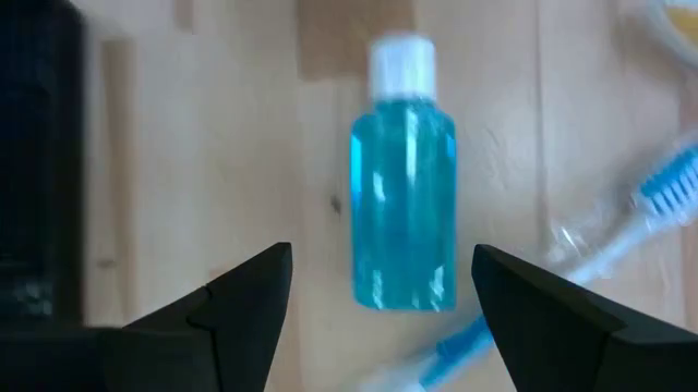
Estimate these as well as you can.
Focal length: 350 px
Operator: Give the depth of the surface at x=567, y=92 relative to the camera. (in centimetres)
Robot: Approximately 12.5cm.
Operator: depth from camera for the surface at x=430, y=221
(in centimetres)
Robot: Maybe 11.2cm.
Operator: Give the depth of the surface at x=286, y=108 relative to the camera. (in centimetres)
Robot: I'd estimate 14.0cm.
